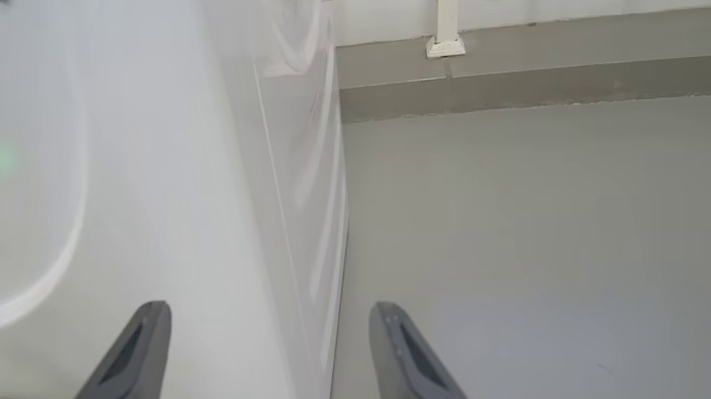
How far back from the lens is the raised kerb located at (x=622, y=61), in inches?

37.2 inches

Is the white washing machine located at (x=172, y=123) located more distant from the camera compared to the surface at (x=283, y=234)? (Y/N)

N

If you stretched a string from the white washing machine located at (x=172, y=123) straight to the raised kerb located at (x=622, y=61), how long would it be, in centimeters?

91.5 centimeters

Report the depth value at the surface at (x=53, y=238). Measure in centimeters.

27.3 centimeters

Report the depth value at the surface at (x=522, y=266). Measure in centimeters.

65.0 centimeters

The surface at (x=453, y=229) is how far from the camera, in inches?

28.3 inches

